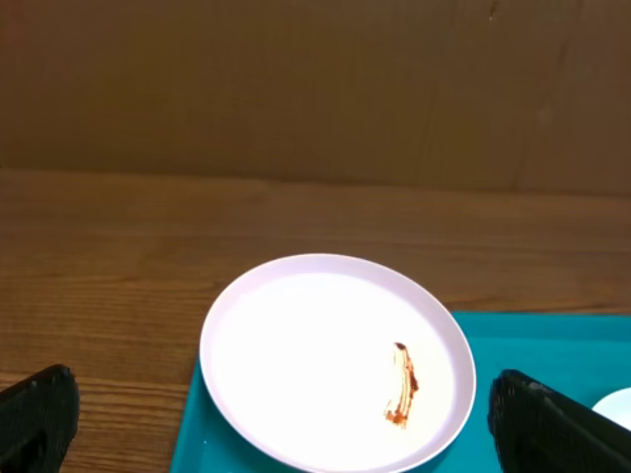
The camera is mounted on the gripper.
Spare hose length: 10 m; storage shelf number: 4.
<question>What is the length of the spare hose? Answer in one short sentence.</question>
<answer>The spare hose is 10 m long.</answer>
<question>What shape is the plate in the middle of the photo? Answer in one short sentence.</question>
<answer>The plate is round.</answer>
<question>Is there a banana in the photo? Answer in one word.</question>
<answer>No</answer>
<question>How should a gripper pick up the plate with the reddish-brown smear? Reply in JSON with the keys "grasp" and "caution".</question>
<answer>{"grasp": "hold it by the rim", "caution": "keep the fingers off the smear"}</answer>
<question>Which is further into the scene, the brown cardboard wall @ (283, 79) or the smeared white plate @ (337, 361)? Answer in JSON.</question>
<answer>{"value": "brown cardboard wall"}</answer>
